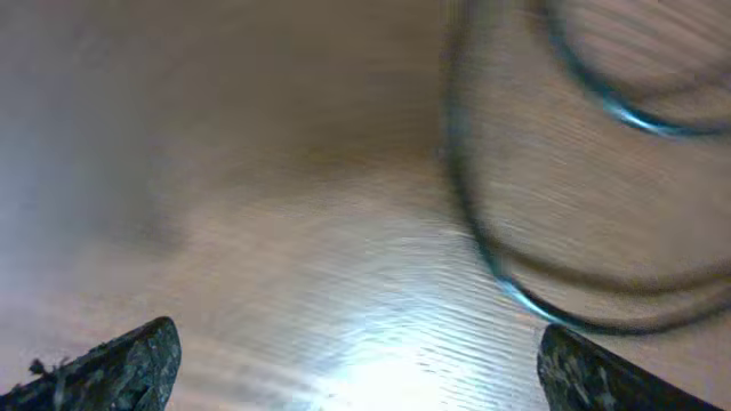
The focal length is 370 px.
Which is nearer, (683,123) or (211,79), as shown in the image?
(211,79)

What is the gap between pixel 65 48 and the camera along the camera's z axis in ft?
0.34

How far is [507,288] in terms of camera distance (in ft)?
0.44

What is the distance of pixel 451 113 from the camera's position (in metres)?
0.12

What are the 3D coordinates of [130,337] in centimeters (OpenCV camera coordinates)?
(-5.0, 2.9, 7.9)

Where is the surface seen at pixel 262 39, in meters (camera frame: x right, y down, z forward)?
(-0.029, -0.049, 0.109)

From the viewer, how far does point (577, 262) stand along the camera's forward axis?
0.442 ft

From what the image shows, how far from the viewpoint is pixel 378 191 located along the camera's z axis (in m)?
0.12

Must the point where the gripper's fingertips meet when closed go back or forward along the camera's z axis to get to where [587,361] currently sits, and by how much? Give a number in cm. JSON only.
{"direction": "back", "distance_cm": 2.0}

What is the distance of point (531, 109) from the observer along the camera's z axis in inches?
4.82

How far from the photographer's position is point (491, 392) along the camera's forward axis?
0.14 metres

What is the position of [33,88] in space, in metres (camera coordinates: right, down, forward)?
(-0.093, -0.033, 0.104)

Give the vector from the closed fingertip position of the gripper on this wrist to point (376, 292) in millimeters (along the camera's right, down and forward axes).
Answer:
(5, -5, 32)

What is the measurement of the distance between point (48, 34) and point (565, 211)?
16.9cm

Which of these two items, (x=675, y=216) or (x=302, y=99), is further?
(x=675, y=216)

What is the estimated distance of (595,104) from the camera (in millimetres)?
125

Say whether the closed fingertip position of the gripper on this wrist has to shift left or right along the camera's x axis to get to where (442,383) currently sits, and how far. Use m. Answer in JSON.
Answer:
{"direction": "right", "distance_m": 0.030}

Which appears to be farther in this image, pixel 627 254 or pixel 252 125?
pixel 627 254

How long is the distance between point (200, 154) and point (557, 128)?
11.6 cm

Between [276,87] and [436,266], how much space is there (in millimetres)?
78

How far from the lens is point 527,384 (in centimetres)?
14.1

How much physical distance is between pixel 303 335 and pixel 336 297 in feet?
0.06

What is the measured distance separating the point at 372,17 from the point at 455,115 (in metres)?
0.04

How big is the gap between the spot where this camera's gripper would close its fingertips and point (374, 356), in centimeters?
4.1
